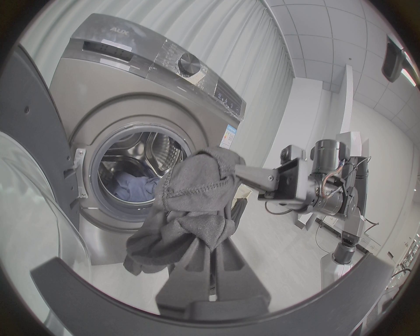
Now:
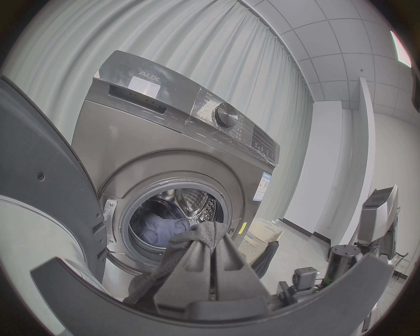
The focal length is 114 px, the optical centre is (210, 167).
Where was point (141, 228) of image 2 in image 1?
[113, 188]
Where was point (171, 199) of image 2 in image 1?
[142, 158]
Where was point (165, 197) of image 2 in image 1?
[136, 156]
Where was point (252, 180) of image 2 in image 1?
[216, 131]
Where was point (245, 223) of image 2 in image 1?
hidden
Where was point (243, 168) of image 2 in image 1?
[206, 117]
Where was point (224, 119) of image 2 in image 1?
[186, 67]
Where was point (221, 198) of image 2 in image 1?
[184, 144]
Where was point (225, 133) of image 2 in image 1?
[187, 81]
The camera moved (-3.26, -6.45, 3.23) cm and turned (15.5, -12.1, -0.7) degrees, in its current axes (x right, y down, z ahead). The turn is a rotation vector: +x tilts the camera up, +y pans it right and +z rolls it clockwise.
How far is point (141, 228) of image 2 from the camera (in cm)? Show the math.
In image 1: (113, 188)
Lens distortion: too large to triangulate
Depth ~ 40.4 cm
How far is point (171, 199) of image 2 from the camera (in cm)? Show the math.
In image 1: (142, 158)
Lens distortion: too large to triangulate
Depth ~ 56.1 cm
